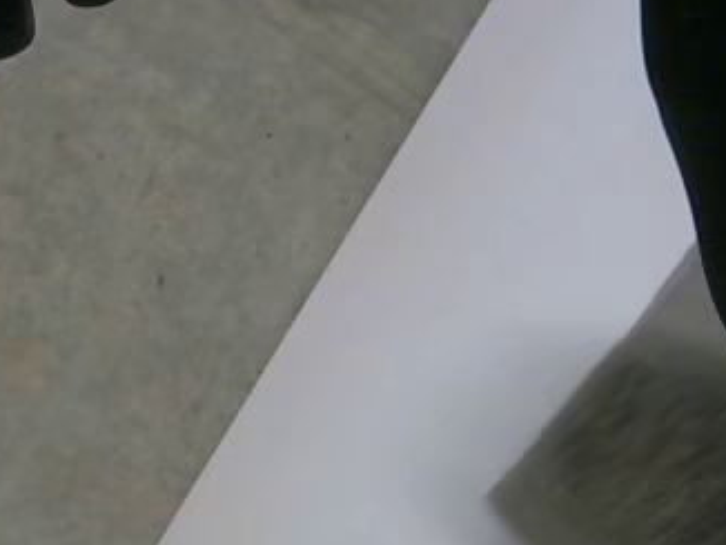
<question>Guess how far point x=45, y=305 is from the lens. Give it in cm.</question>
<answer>59.1 cm.</answer>
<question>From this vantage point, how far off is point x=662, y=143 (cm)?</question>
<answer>35.4 cm.</answer>
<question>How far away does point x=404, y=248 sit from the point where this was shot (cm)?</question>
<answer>53.6 cm.</answer>
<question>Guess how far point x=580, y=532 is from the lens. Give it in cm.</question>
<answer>27.5 cm.</answer>
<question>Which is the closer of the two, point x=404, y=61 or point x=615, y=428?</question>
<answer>Point x=615, y=428.</answer>
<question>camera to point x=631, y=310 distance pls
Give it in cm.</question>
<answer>31.4 cm.</answer>
